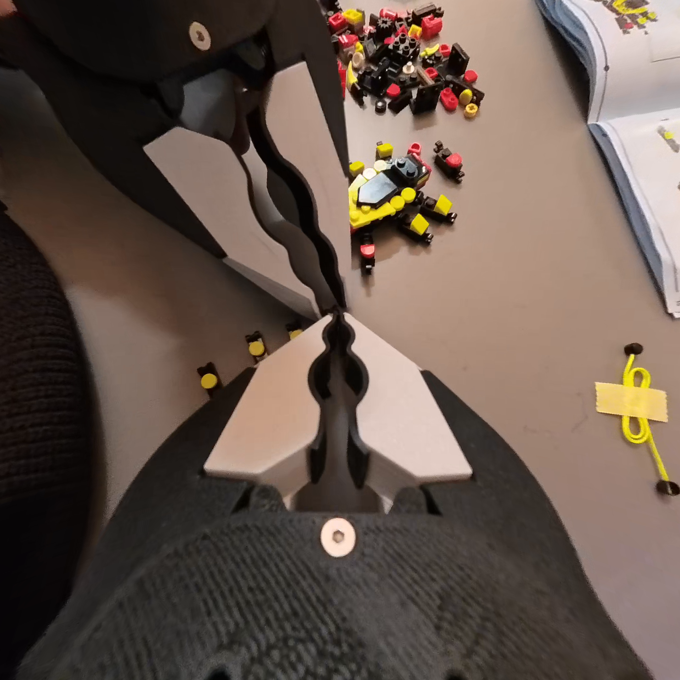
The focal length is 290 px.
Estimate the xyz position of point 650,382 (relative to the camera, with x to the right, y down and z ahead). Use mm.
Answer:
(164, 22, 150)

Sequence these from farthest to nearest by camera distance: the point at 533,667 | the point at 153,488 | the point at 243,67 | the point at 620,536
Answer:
the point at 620,536, the point at 243,67, the point at 153,488, the point at 533,667

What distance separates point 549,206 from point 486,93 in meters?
0.09

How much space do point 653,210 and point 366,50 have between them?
0.21m

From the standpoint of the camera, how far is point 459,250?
0.563 ft

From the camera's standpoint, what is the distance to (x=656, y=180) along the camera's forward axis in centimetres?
16.9

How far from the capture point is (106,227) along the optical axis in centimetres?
18.4

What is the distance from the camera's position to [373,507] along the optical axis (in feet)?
0.47

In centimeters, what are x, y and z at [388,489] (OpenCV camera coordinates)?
(1.2, 3.7, 7.1)

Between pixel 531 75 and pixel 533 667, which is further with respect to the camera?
pixel 531 75

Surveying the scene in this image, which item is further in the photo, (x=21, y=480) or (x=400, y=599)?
(x=21, y=480)

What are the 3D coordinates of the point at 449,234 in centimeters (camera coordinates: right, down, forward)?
(6.7, -6.5, 17.4)

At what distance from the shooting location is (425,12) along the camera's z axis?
0.665 feet

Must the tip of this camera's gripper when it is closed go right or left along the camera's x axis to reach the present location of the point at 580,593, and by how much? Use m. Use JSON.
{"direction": "right", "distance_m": 0.039}

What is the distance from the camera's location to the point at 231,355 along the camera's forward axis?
0.534 feet

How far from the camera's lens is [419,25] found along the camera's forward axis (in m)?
0.21

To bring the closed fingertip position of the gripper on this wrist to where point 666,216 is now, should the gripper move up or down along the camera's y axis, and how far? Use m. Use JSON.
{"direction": "up", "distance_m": 0.056}

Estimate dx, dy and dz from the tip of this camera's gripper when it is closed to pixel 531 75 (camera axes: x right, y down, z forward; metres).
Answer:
(0.132, -0.168, 0.044)

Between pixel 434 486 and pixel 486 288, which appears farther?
pixel 486 288

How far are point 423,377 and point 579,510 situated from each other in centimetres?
12.4

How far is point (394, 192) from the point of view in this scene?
158 millimetres

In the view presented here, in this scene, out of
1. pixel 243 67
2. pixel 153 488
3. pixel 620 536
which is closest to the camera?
pixel 153 488

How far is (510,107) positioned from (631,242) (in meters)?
0.12

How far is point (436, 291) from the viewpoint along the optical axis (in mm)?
167

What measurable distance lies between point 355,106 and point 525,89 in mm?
116

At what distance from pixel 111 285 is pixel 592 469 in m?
0.28

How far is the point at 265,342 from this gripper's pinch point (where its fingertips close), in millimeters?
47
